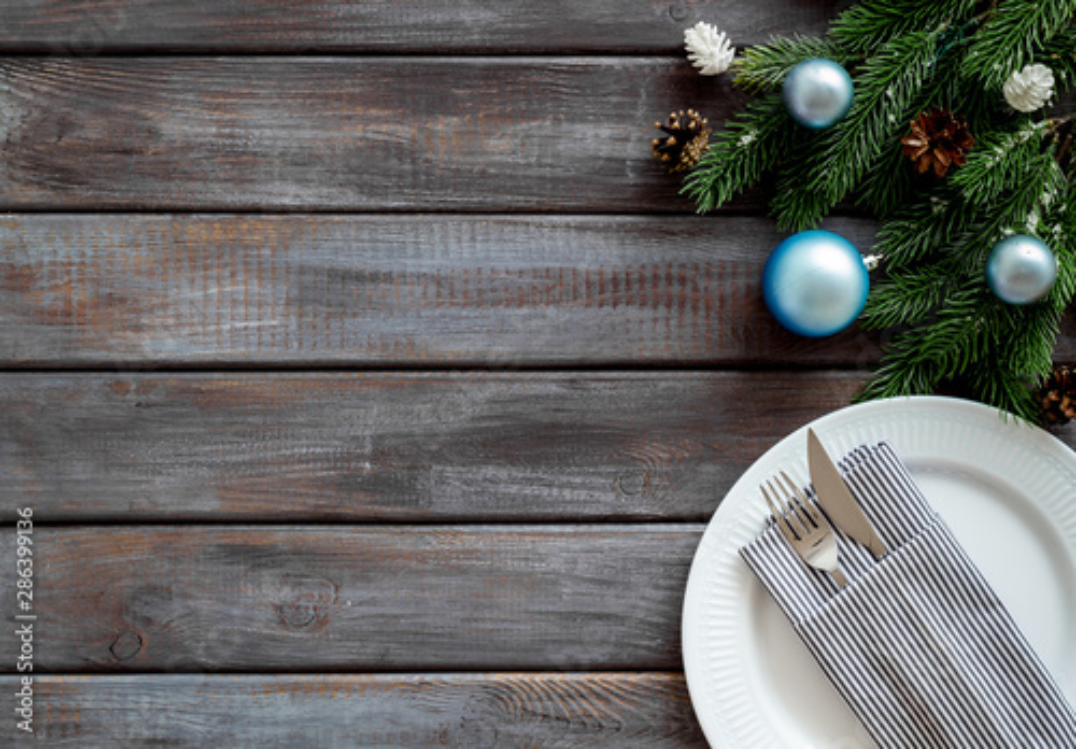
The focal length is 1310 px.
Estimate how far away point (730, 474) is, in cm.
78.4
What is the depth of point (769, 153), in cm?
76.7
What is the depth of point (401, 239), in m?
0.78
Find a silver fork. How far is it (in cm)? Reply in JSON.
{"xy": [803, 528], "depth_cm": 74.7}
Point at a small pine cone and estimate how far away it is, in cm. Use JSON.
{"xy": [939, 143], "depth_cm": 74.1}
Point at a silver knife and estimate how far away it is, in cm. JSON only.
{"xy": [840, 498], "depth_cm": 74.4}
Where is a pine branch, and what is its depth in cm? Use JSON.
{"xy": [857, 132], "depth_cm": 75.6}
